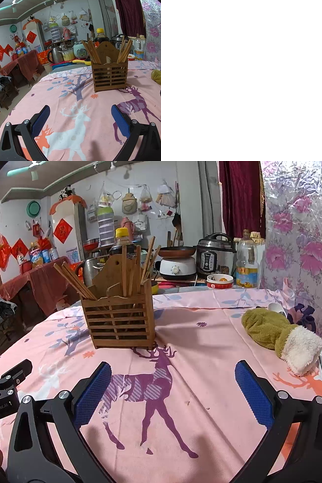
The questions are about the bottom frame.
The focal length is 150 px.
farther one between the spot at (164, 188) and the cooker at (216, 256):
spot at (164, 188)
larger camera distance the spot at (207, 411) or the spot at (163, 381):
spot at (163, 381)
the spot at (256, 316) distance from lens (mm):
267
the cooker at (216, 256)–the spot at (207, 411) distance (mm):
811
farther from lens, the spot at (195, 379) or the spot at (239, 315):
spot at (239, 315)
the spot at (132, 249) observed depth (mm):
331
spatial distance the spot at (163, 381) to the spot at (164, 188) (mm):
2528
